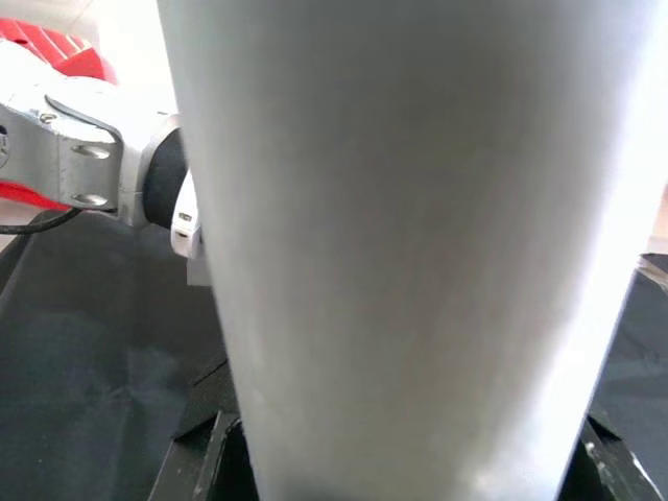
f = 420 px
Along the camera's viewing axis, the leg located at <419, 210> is 2 in out.
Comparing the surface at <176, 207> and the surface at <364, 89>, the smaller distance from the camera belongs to the surface at <364, 89>.
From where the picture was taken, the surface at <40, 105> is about 7 in away.
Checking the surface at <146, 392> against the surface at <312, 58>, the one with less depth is the surface at <312, 58>.
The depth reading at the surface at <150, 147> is 7 in.
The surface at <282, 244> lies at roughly 2 in from the camera.
